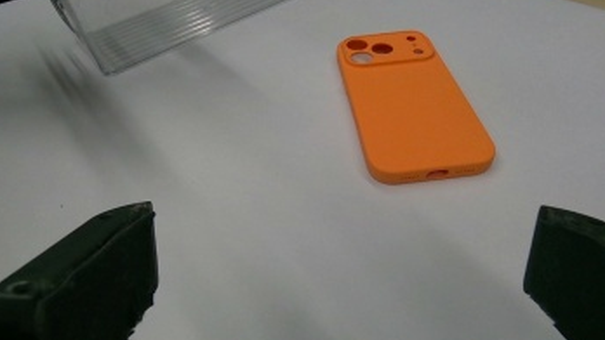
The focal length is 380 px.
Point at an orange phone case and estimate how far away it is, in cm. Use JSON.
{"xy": [423, 137], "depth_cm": 22.7}
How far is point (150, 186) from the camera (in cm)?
23.9
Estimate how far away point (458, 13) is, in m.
0.347
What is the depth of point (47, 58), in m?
0.369
